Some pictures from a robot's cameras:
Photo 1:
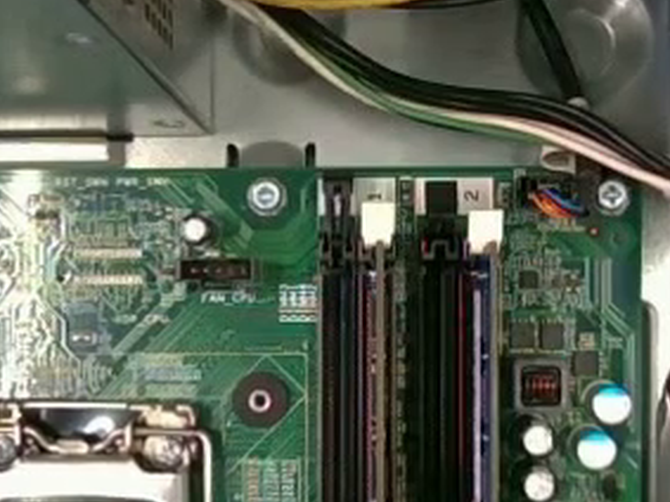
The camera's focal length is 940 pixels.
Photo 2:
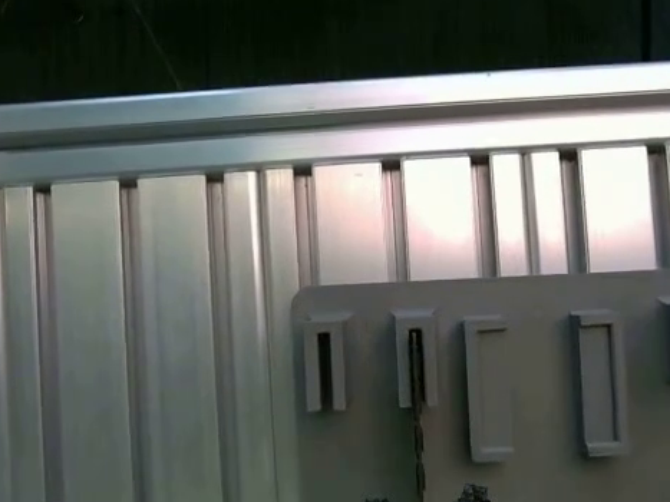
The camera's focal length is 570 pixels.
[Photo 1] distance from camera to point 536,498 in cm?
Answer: The camera is separated from point 536,498 by 18.3 centimeters.
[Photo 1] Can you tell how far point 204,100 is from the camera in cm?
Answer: The depth of point 204,100 is 20.4 centimeters.
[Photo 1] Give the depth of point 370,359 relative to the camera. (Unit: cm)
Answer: Point 370,359 appears at a camera distance of 19.3 centimeters.
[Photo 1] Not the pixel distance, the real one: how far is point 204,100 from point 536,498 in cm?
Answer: Measured point to point, point 204,100 and point 536,498 are 10.8 centimeters apart.
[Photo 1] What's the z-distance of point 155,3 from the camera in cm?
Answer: Looking through the camera, point 155,3 is about 16.2 centimeters away.
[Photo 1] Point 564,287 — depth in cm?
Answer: In camera coordinates, point 564,287 has a depth of 19.7 centimeters.
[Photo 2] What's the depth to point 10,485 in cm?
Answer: From the lens, point 10,485 is about 25.5 centimeters away.
